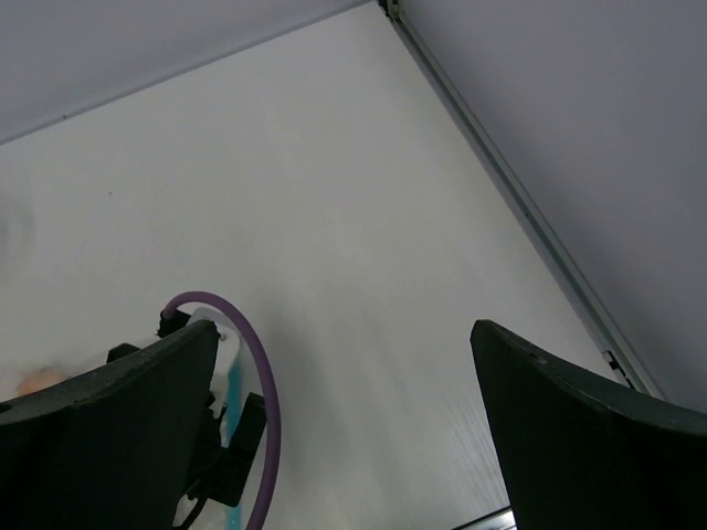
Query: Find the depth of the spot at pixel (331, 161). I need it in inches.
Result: Roughly 22.2 in from the viewpoint.
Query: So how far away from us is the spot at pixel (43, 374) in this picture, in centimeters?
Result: Close to 49.2 cm.
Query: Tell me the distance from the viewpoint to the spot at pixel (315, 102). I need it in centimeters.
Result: Looks like 61.0 cm.
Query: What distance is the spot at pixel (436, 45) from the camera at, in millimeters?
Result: Around 612 mm.
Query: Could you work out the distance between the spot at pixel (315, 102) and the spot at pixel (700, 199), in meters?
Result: Somewhere around 0.467 m.
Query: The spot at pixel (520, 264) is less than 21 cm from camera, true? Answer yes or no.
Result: No.
